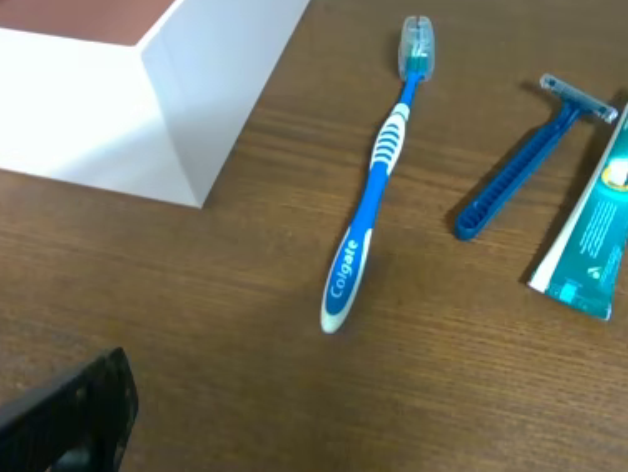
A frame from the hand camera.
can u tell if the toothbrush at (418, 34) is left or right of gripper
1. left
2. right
2

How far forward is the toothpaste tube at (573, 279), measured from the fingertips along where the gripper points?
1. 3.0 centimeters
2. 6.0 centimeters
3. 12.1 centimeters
3

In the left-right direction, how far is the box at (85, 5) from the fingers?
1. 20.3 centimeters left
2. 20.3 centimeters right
1

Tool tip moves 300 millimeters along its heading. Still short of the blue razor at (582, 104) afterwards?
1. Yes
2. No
2

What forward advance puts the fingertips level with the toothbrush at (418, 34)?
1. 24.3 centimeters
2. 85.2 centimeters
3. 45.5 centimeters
1

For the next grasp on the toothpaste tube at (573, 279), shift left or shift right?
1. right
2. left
1

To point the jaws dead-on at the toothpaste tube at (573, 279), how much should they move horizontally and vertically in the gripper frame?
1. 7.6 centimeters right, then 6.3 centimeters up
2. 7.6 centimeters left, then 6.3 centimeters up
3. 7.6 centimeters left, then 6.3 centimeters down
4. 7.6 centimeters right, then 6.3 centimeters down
4

